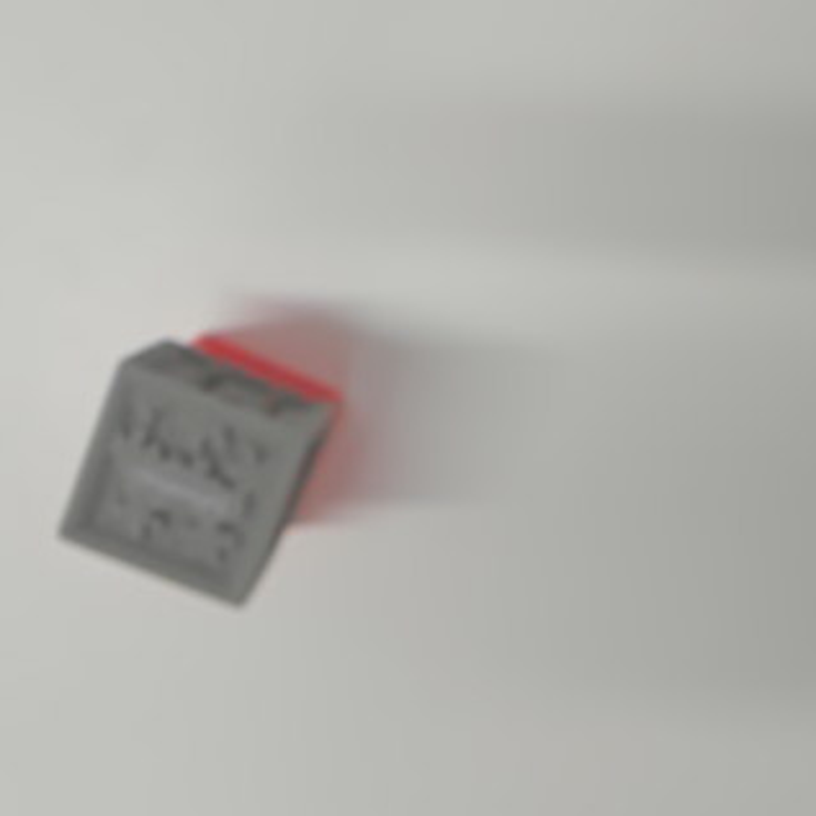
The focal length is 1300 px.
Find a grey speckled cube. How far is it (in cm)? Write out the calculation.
Position in the image: (202, 449)
Opposite edges: (97, 431), (291, 507)
Size in the image = √((291 - 97)² + (507 - 431)²) = 208 px
Real size ≈ 5.6 cm
Depth = focal length × real size / size in the image = 1300 × 5.6 / 208 = 35.0 cm
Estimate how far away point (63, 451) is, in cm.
46.1
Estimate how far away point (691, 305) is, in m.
0.45
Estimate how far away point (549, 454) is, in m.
0.46
